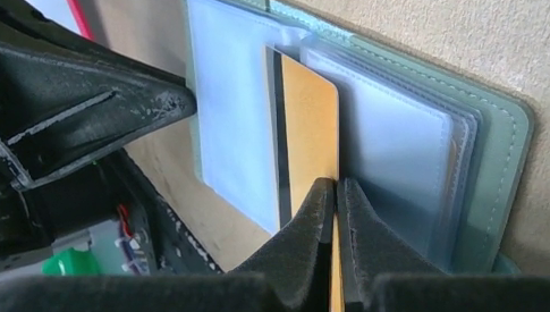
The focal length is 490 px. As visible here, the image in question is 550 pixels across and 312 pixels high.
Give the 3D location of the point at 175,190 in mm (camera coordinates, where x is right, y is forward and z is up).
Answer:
(-69, 365, -24)

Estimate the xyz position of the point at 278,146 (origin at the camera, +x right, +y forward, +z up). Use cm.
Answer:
(0.2, 18.2, 0.3)

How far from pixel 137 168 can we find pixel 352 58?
328 mm

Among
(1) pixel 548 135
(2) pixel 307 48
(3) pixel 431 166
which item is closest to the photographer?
(1) pixel 548 135

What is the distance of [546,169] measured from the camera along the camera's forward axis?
10.3 centimetres

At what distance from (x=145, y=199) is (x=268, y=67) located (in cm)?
27.3

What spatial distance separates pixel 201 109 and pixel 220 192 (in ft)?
0.13

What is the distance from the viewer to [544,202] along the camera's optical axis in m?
0.11

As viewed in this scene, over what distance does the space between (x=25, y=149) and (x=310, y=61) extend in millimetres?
147

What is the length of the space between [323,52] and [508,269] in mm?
80

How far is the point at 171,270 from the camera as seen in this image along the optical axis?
418 millimetres

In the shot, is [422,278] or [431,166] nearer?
[422,278]

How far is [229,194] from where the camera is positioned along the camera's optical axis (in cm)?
23.3

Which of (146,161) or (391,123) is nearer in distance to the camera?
(391,123)

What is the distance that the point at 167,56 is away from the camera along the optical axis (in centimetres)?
28.3

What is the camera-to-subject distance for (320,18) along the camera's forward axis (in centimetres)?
15.1

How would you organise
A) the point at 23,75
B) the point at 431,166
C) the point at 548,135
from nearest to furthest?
the point at 548,135, the point at 431,166, the point at 23,75

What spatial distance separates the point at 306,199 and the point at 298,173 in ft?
0.18

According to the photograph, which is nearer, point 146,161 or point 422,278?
point 422,278

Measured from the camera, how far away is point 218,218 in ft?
1.00

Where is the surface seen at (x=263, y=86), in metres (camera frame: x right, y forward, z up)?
(-0.004, 0.180, 0.025)

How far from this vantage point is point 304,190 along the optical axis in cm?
17.5

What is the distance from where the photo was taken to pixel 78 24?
0.38m
